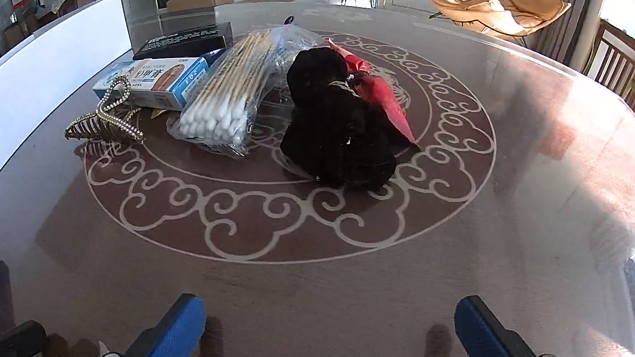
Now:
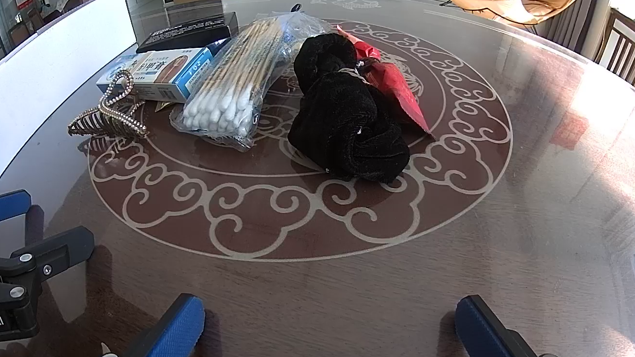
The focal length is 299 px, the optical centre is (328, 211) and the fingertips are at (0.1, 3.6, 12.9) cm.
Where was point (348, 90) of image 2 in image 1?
[338, 102]
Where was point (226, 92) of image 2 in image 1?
[222, 102]
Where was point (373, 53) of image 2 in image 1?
[363, 66]
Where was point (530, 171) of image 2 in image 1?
[516, 180]
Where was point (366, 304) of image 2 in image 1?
[354, 304]
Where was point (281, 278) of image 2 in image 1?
[274, 279]
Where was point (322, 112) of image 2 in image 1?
[313, 123]
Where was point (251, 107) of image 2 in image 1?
[246, 117]
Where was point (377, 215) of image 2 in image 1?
[365, 221]
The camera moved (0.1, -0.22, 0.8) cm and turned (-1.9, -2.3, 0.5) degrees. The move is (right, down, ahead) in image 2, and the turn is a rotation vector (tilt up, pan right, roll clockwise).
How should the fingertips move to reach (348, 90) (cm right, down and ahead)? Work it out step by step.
Same point in image 1: (338, 102)
Lens distortion: small
Without the rotation = (338, 102) rotated by (1.9, 2.3, -0.5) degrees = (349, 90)
Disparity in x = 349 - 348 = 1 px, too small to triangulate
Depth by eye ≈ 14.0 cm
Right of the camera ≈ 1.0 cm
Down from the camera ≈ -6.0 cm
Offset = (right, down, depth) - fingertips = (1.0, -6.0, 14.0) - (0.1, 3.6, 12.9) = (0.9, -9.6, 1.1) cm
Is that point where the fingertips would close? no
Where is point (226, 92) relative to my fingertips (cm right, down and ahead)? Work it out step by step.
Same point in image 1: (222, 102)
Lens distortion: too large to triangulate
Depth by eye ≈ 16.4 cm
Right of the camera ≈ -6.2 cm
Down from the camera ≈ -7.2 cm
Offset = (right, down, depth) - fingertips = (-6.2, -7.2, 16.4) - (0.1, 3.6, 12.9) = (-6.3, -10.8, 3.5) cm
Is that point where the fingertips would close? no
